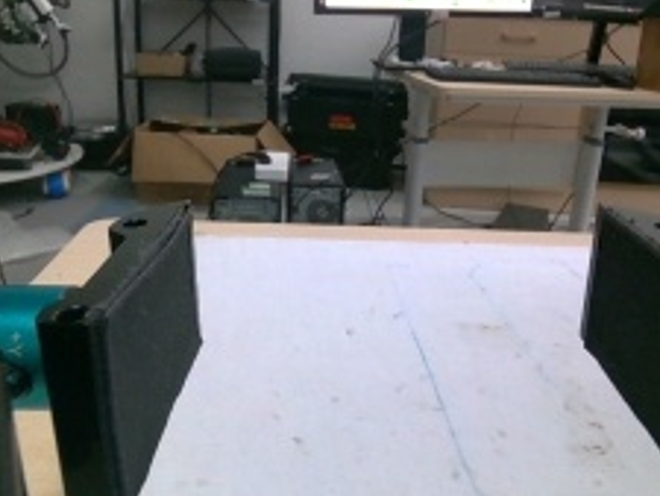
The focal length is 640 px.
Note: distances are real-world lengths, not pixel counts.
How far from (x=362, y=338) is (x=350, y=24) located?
10.172 ft

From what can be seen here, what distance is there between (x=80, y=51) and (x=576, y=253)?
3219mm

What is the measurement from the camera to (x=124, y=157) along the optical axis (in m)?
3.041

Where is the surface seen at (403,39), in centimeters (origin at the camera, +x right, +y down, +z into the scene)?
(21.8, -62.2, 186.9)

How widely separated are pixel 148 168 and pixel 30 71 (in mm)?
999

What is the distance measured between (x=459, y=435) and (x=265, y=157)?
1.622m

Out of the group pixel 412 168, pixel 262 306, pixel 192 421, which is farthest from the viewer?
pixel 412 168

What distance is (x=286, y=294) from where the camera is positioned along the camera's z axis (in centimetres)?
36.8

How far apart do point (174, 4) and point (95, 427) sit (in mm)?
3494

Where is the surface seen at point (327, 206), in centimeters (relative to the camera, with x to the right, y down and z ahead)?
(-0.8, -11.3, 172.7)

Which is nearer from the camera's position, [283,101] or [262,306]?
[262,306]

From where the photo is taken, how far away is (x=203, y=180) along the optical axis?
2622 millimetres

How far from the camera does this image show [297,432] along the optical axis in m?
0.252

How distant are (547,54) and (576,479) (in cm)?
265.1

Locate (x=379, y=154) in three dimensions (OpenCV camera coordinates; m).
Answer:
(0.229, -0.434, 2.916)

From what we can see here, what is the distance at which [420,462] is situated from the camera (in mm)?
239

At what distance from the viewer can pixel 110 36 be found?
10.297 feet

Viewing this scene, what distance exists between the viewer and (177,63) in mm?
2944

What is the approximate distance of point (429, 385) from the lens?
0.939 ft

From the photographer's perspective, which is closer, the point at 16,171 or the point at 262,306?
the point at 262,306

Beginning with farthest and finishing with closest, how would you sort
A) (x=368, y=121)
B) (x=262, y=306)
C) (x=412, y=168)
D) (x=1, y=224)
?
(x=368, y=121) → (x=1, y=224) → (x=412, y=168) → (x=262, y=306)

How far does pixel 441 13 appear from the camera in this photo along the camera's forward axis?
1760 mm

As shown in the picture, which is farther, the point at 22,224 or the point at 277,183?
the point at 22,224
